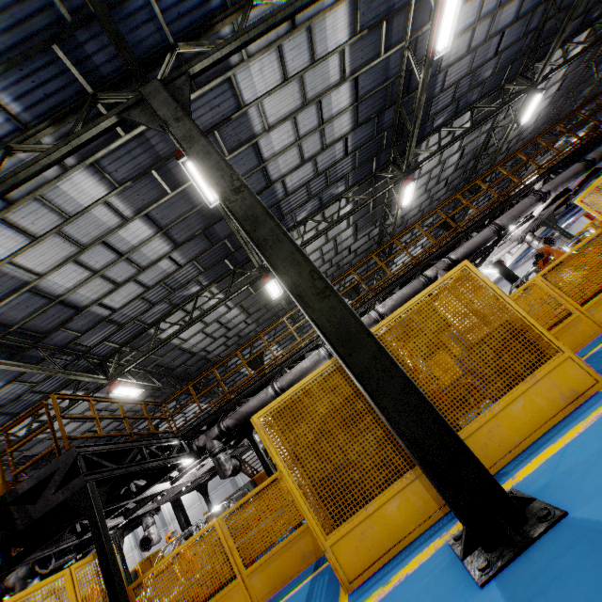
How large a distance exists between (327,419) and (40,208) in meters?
8.10

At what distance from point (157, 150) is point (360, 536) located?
29.2 feet

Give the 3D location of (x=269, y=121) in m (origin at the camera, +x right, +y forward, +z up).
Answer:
(-0.92, 8.80, 5.24)

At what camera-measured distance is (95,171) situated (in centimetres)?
717

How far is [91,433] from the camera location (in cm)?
1706

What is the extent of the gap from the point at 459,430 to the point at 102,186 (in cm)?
908

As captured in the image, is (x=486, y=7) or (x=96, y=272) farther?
(x=486, y=7)

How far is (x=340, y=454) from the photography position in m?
4.09

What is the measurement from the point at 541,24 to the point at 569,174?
741 cm

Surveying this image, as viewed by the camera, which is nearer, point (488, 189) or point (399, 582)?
point (399, 582)

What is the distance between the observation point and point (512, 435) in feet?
12.2

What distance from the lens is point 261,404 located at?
363 inches

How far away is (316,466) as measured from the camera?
161 inches

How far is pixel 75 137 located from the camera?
220 inches

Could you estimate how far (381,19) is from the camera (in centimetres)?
838

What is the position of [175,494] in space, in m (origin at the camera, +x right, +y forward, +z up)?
(-5.96, 14.30, -9.18)

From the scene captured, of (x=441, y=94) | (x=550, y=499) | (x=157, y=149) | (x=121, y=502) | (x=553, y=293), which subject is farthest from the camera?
(x=441, y=94)

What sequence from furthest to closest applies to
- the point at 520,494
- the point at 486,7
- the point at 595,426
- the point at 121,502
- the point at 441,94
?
the point at 441,94 → the point at 486,7 → the point at 121,502 → the point at 595,426 → the point at 520,494

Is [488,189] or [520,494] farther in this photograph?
[488,189]

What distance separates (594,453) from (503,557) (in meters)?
1.28

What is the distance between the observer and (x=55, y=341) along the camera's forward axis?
411 inches

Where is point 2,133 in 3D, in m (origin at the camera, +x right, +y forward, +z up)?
(-5.71, 5.76, 3.21)

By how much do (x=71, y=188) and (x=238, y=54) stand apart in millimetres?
5048
